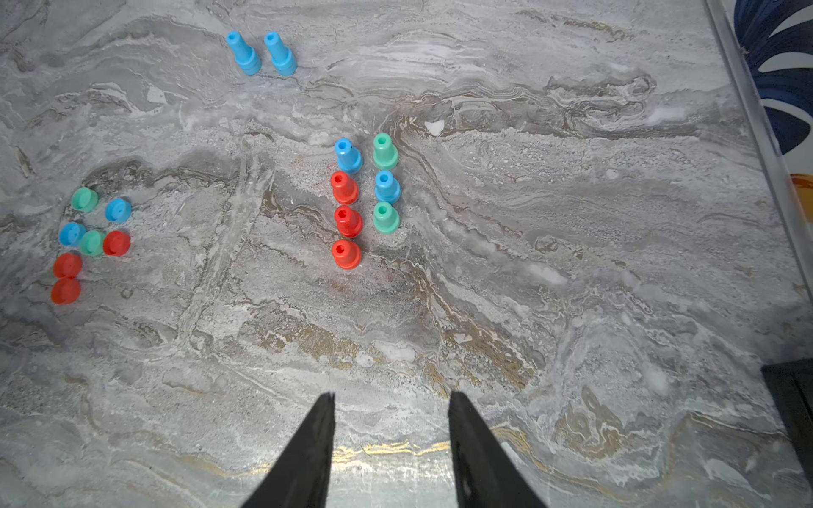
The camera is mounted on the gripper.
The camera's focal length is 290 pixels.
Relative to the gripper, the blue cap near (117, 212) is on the left.
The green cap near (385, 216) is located 179 millimeters from the end effector's fingertips.
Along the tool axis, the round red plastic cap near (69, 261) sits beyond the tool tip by 212 millimeters.
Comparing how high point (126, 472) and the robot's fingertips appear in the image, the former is lower.
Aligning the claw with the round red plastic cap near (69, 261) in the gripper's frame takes 365 millimeters left and 67 millimeters down.
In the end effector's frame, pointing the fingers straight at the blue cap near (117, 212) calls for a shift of 318 millimeters left and 23 millimeters down.
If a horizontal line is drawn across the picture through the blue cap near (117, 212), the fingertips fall below it.
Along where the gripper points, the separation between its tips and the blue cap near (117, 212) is 242 millimeters.
